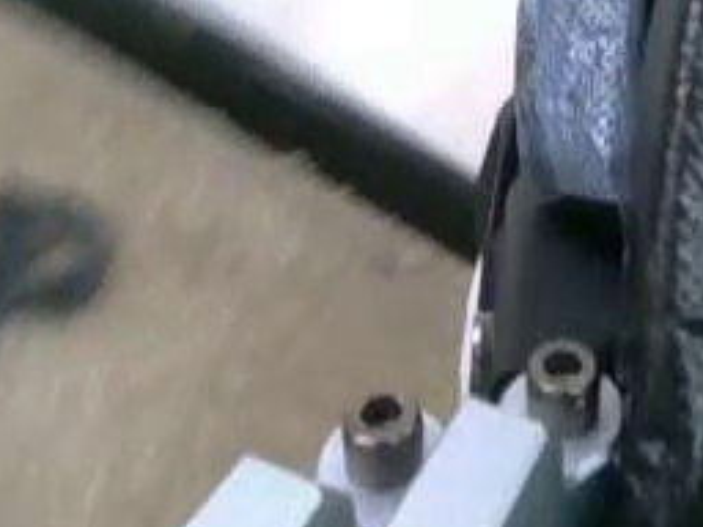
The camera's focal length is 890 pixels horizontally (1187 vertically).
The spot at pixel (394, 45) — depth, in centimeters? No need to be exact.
51 centimeters
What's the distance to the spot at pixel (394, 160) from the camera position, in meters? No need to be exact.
0.55 meters
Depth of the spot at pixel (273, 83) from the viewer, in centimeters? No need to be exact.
55 centimeters
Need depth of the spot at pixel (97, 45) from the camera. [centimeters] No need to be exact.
56 centimeters
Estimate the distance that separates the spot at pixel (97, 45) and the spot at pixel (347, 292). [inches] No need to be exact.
7 inches
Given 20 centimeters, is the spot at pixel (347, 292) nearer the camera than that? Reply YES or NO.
NO
